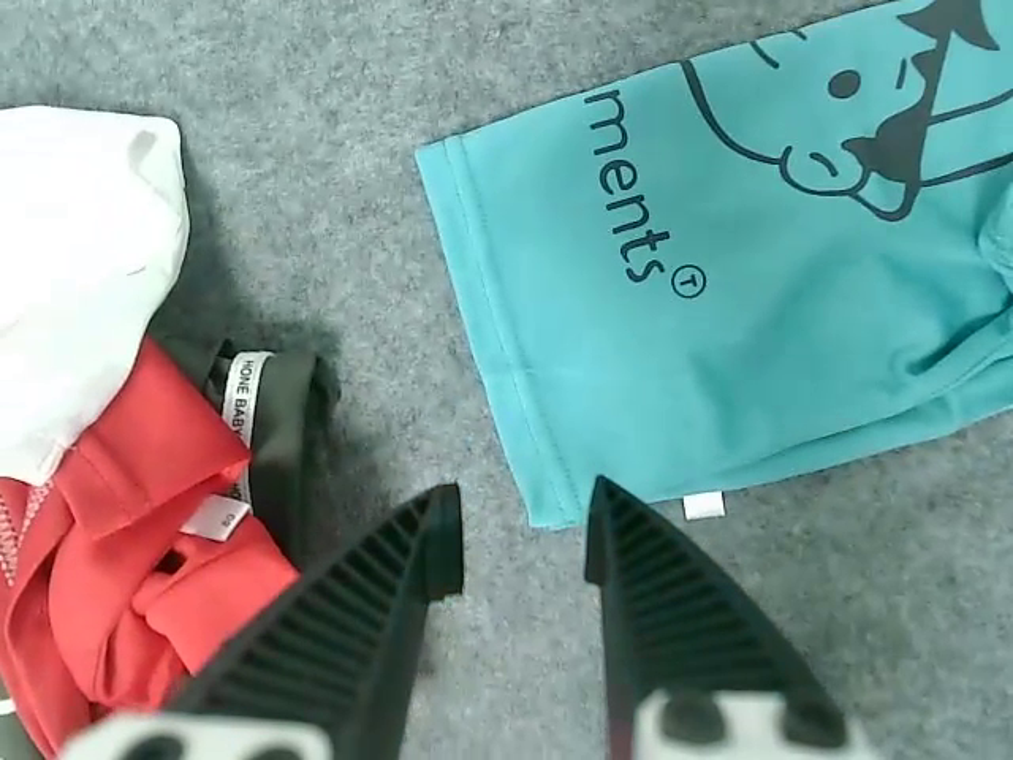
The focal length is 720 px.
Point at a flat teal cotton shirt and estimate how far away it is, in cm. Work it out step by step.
Location: (792, 363)
Opposite edges: (706, 52), (825, 468)
Size in pixels = √((825 - 706)² + (468 - 52)²) = 433 px
True size ≈ 14.1 cm
Distance from the camera = focal length · true size / size in pixels = 720 · 14.1 / 433 = 23.4 cm
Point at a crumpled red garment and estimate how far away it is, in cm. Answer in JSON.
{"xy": [127, 556], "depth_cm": 18.5}
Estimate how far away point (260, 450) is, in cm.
20.9
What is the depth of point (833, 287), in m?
0.23
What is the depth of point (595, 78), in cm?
22.5
